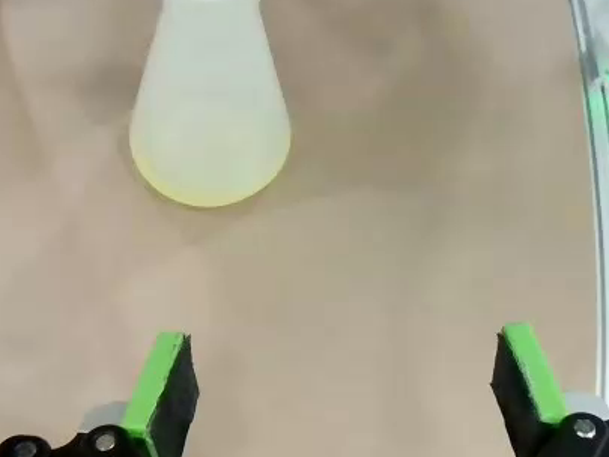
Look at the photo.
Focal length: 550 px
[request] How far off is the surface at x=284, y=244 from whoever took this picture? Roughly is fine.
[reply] about 34 cm
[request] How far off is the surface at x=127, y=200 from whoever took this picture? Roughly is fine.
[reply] about 33 cm
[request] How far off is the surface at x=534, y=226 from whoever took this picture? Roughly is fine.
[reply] about 37 cm
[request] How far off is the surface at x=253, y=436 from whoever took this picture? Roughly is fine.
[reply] about 29 cm
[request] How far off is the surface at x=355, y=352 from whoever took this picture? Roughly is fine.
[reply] about 32 cm
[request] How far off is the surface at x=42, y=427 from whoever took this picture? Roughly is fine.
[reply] about 27 cm
